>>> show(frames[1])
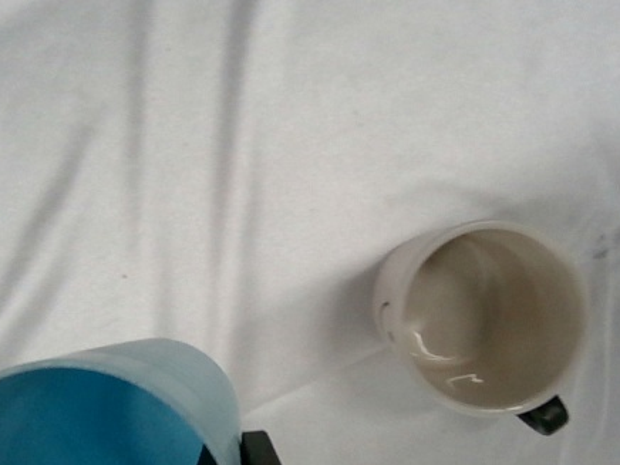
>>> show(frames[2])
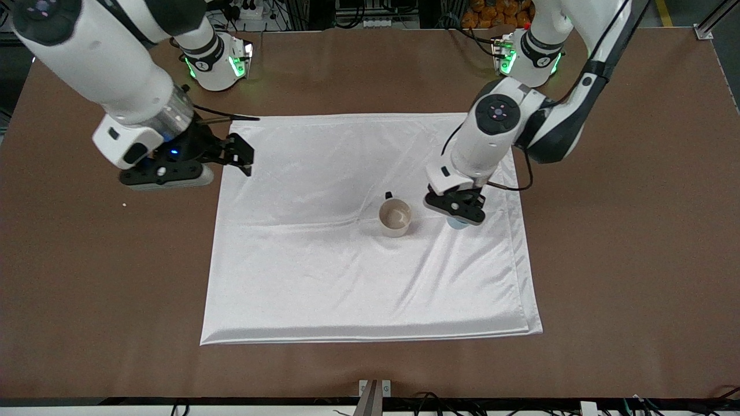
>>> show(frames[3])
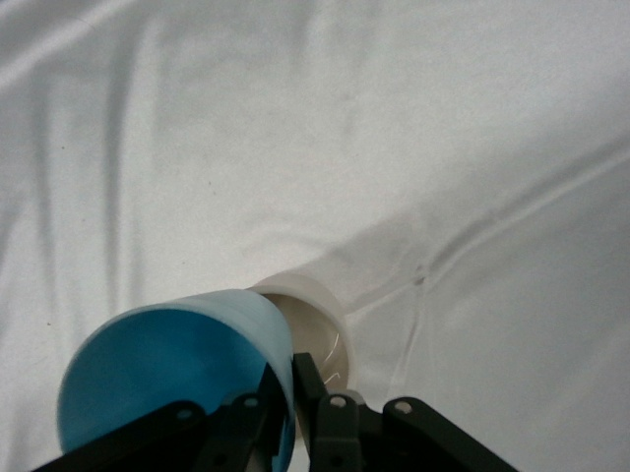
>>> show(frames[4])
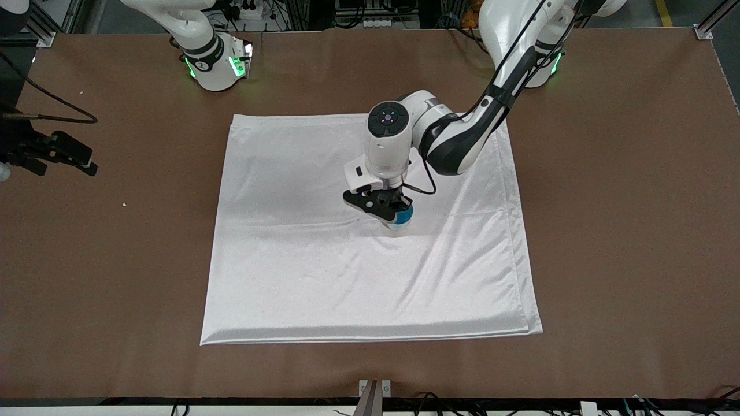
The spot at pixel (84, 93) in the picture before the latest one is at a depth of 11.7 in.
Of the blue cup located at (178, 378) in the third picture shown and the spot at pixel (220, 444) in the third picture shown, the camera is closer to the spot at pixel (220, 444) in the third picture shown.
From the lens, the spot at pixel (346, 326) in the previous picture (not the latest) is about 11.5 in away.
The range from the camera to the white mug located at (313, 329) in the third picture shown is 11.5 in.
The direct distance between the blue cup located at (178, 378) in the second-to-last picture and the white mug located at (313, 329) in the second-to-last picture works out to 4.8 in.
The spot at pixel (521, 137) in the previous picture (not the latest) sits 11.1 in from the camera.
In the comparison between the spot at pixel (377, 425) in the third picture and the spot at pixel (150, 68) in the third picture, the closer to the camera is the spot at pixel (377, 425) in the third picture.
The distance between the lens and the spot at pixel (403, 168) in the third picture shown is 11.3 in.
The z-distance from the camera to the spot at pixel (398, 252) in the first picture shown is 13.5 in.
